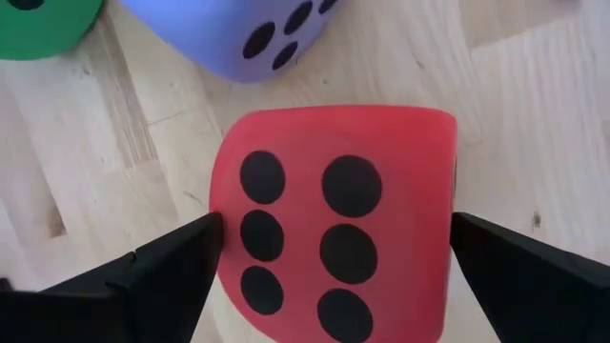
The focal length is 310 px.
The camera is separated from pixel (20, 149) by 0.165 meters.
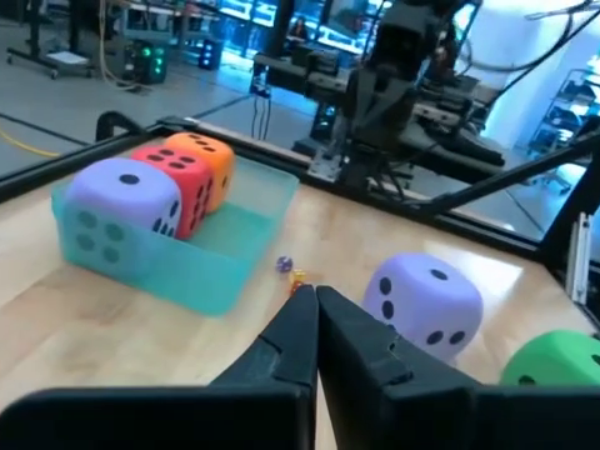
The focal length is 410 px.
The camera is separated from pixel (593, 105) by 4.880 meters.
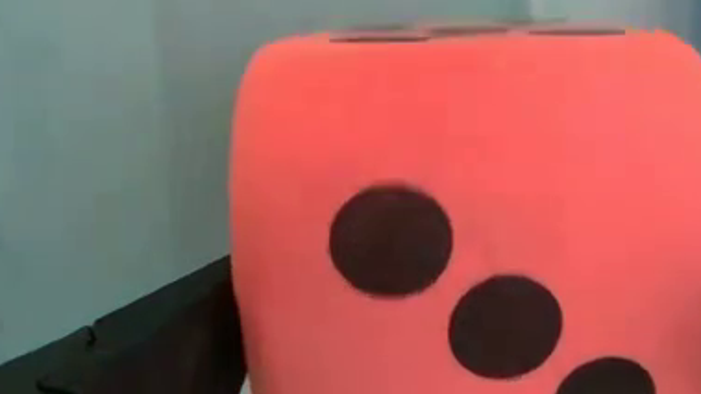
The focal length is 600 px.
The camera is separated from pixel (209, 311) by 0.089 meters.
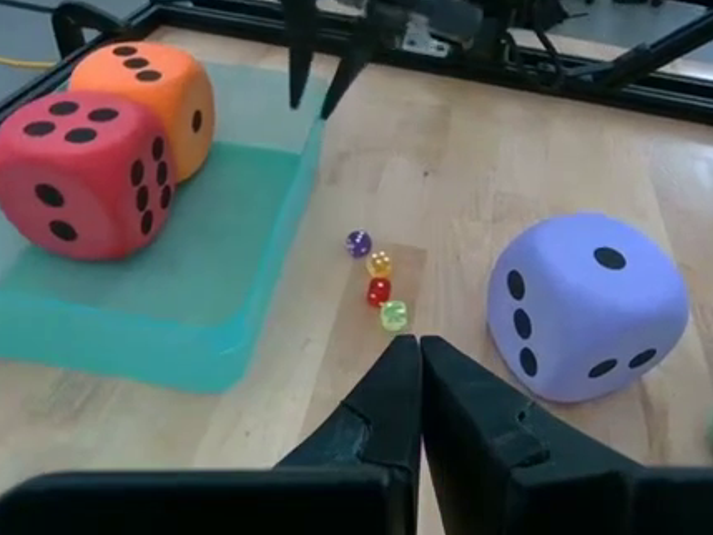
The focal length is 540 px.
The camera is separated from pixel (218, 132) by 0.453 meters.
